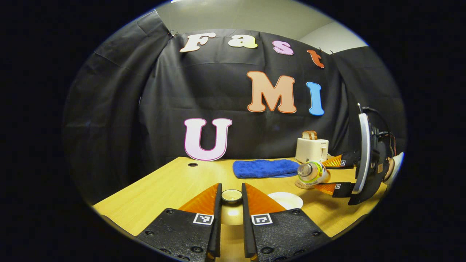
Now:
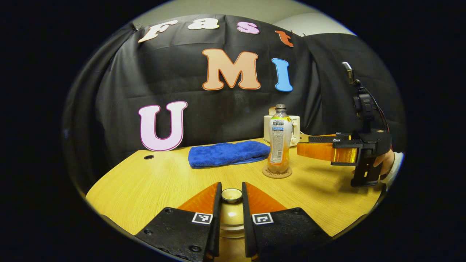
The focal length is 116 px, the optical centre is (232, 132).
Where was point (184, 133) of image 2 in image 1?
[227, 147]
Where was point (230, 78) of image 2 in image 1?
[271, 101]
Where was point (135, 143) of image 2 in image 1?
[179, 151]
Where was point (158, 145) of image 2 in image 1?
[201, 155]
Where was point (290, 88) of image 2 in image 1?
[322, 112]
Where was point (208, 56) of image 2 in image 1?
[252, 79]
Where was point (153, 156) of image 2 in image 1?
[196, 164]
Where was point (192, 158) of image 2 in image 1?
[239, 170]
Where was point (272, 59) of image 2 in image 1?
[307, 83]
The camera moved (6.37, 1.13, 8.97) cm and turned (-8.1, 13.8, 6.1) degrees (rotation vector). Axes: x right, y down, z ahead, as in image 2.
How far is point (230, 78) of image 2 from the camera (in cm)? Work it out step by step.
In image 1: (271, 101)
Lens distortion: too large to triangulate
Depth by eye ≈ 60.9 cm
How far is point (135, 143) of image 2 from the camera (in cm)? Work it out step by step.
In image 1: (179, 151)
Lens distortion: too large to triangulate
Depth by eye ≈ 49.0 cm
